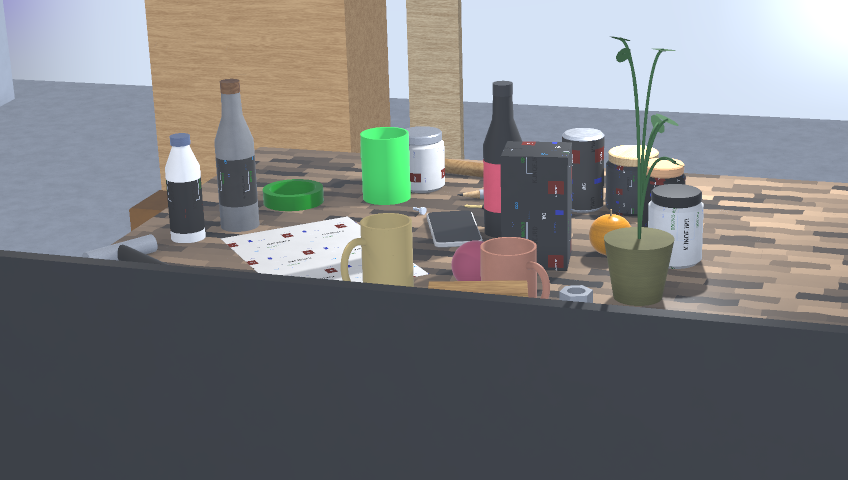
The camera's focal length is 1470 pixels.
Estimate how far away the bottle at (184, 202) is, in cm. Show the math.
Real size ≈ 16.8 cm
Endpoints: (179, 133), (188, 242)
Apparent size = √((188 - 179)² + (242 - 133)²) = 109 px
Depth = focal length · real size / apparent size = 1470 · 16.8 / 109 = 226.6 cm
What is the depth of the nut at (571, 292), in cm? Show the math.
Real size ≈ 4.2 cm
Endpoints: (560, 291), (592, 294)
Apparent size = √((592 - 560)² + (294 - 291)²) = 32 px
Depth = focal length · real size / apparent size = 1470 · 4.2 / 32 = 192.9 cm
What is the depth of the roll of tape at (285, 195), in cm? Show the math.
Real size ≈ 9.6 cm
Endpoints: (263, 195), (323, 195)
Apparent size = 323 - 263 = 60 px
Depth = focal length · real size / apparent size = 1470 · 9.6 / 60 = 235.2 cm
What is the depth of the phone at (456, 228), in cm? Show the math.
Real size ≈ 7.2 cm
Endpoints: (430, 230), (477, 227)
Apparent size = √((477 - 430)² + (230 - 227)²) = 47 px
Depth = focal length · real size / apparent size = 1470 · 7.2 / 47 = 225.2 cm
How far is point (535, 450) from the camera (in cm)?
161.0
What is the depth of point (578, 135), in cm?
228.0
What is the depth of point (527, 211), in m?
2.04
